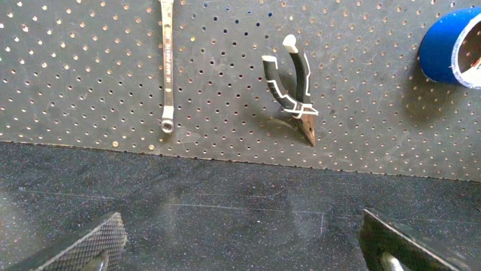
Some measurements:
- the pegboard seen at (x=398, y=127) forward separation from the jaw tips along the approach axis: 274 mm.
- the pliers seen at (x=294, y=100) separation from fingertips: 232 mm.
- the blue tape roll seen at (x=445, y=37) depth value: 285 mm.
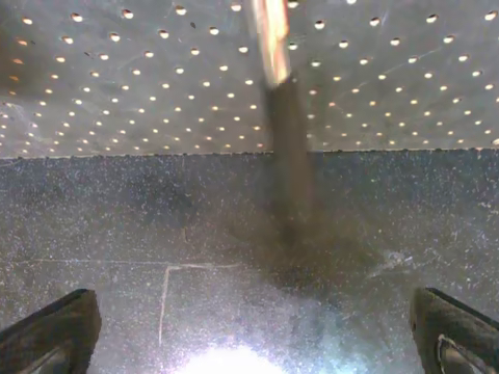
- the pegboard seen at (x=94, y=77) forward separation from the jaw tips along the approach axis: 138 mm.
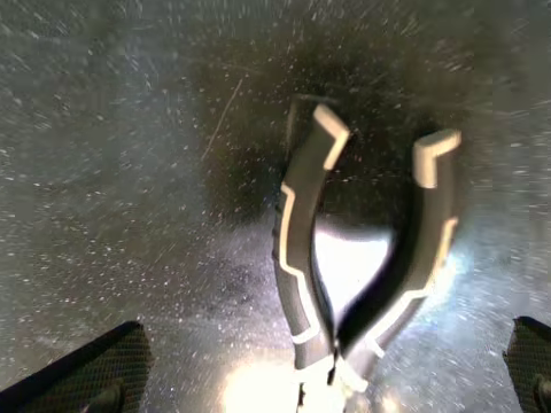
- the pliers seen at (x=339, y=350) forward separation from the jaw tips along the approach axis: 28 mm.
